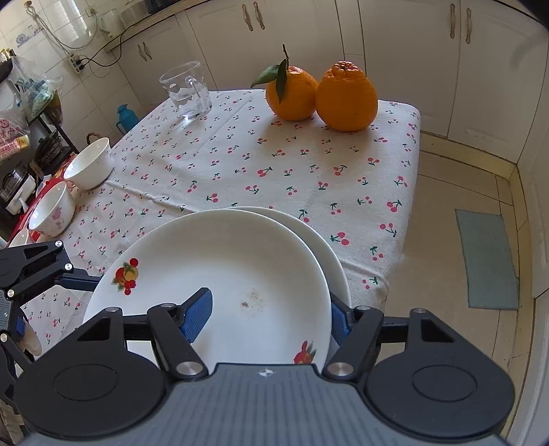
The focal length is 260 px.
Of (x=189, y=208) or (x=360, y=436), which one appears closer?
(x=360, y=436)

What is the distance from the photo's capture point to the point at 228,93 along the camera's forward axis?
45.6 centimetres

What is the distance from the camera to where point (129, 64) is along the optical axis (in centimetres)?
131.2

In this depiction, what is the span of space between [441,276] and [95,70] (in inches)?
88.20

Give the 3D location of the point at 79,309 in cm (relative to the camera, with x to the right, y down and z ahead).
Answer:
(-22.8, 9.0, 24.1)

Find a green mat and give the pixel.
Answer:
(487, 261)

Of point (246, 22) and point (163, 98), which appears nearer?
point (246, 22)

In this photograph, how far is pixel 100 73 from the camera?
124.7cm

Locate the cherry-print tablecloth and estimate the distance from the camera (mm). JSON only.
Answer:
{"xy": [275, 165], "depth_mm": 294}

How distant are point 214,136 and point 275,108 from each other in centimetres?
10.5

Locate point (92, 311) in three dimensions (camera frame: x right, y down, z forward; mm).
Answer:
(-122, 53, 144)

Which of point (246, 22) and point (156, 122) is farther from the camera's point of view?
point (246, 22)

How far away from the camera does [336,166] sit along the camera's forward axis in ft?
0.889

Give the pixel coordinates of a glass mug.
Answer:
(187,91)

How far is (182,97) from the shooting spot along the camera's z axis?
0.382 meters

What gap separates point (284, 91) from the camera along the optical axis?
0.289m

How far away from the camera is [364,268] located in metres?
0.198

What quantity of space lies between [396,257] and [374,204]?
0.056 m

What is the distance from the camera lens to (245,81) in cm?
114.5

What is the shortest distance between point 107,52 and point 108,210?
177.0 centimetres
